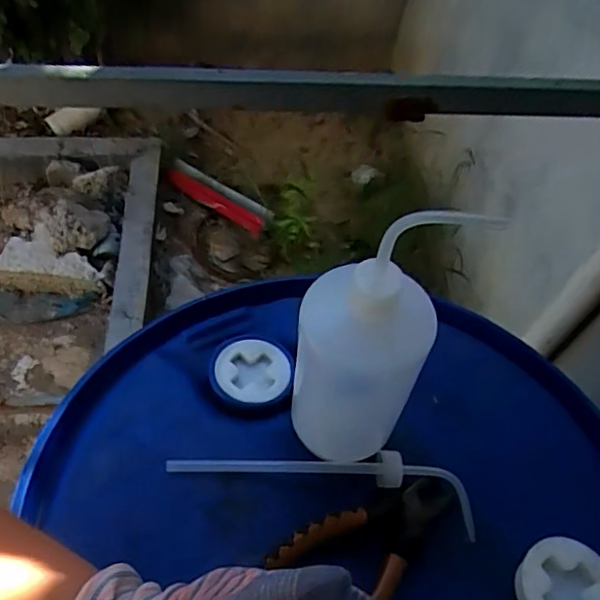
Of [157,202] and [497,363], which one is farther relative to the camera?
[157,202]

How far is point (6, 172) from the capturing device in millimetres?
2070

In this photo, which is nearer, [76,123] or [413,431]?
[413,431]

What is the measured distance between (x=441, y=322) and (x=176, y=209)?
1.67 metres

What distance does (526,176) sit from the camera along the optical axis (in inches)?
66.02

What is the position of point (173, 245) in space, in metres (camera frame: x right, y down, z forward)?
(-0.443, -0.184, 1.962)

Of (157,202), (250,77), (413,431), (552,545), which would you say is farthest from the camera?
(157,202)

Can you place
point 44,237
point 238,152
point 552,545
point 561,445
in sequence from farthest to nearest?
point 238,152 > point 44,237 > point 561,445 > point 552,545

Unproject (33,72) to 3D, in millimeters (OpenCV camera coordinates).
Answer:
(-365, -306, 784)

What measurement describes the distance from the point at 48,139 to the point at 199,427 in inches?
80.23

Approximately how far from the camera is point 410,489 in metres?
0.47

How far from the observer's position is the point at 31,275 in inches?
70.78

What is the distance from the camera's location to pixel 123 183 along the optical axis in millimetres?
2055

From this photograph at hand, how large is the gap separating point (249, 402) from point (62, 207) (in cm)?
158.3

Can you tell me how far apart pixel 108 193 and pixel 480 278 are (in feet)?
4.32

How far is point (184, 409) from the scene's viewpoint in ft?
1.65

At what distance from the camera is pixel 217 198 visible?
208.1 cm

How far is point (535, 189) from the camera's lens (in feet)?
5.55

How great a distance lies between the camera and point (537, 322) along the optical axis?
1.33 metres

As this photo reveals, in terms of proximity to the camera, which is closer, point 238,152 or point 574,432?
point 574,432

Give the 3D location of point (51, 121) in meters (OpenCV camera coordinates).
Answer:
(-0.959, -0.677, 2.200)

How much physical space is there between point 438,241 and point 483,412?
1477 millimetres

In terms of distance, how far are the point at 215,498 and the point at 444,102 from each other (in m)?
0.69
